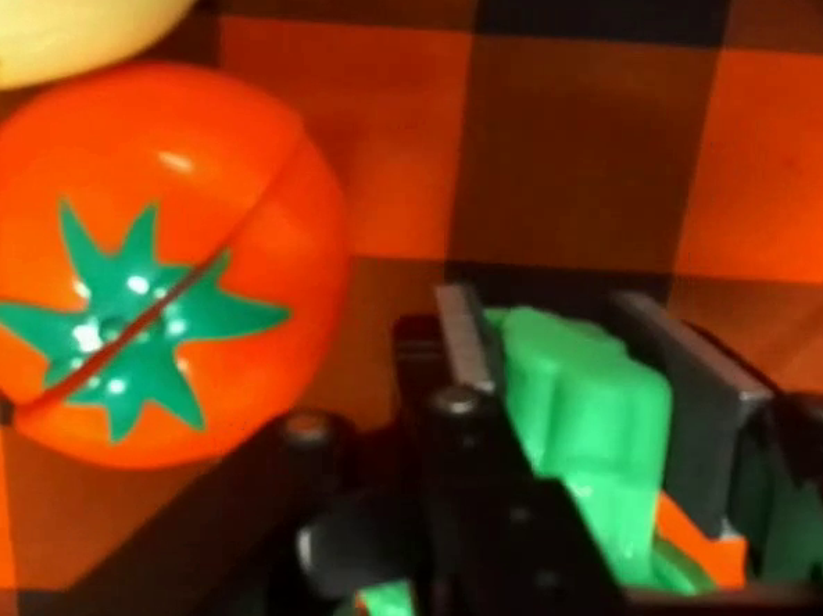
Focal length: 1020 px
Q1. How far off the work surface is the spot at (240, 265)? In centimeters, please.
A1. around 4.2 cm

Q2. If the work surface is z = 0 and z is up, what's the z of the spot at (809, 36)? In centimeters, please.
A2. around 0.0 cm

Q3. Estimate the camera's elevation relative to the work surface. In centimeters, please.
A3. around 16.4 cm

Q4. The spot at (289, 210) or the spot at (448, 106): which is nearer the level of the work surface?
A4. the spot at (448, 106)

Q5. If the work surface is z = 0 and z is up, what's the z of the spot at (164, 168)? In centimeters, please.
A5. around 3.9 cm

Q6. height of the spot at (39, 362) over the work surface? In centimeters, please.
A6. around 4.5 cm

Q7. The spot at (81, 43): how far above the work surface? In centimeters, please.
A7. around 3.3 cm

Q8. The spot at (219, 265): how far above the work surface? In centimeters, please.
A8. around 4.3 cm

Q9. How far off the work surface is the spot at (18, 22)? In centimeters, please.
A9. around 3.7 cm

